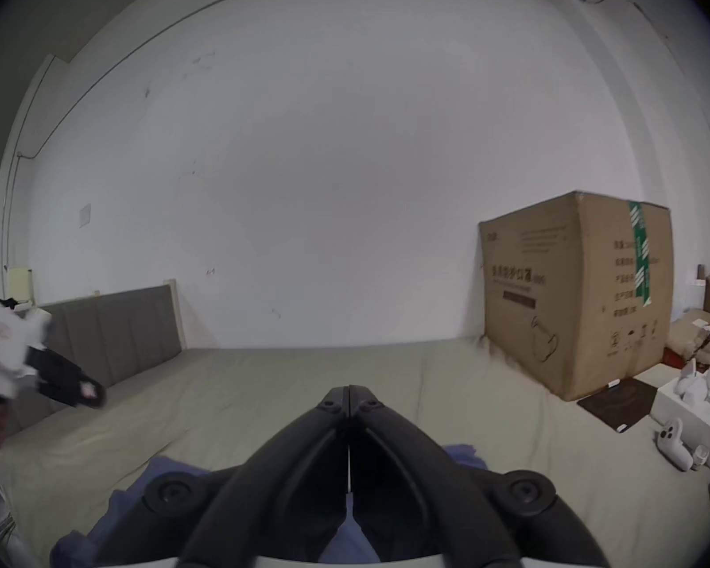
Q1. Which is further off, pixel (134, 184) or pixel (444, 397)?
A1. pixel (134, 184)

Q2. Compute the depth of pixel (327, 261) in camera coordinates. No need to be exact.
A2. 106 cm

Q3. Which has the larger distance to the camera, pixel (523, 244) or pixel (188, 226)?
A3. pixel (188, 226)

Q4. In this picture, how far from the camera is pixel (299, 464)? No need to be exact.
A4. 6 cm

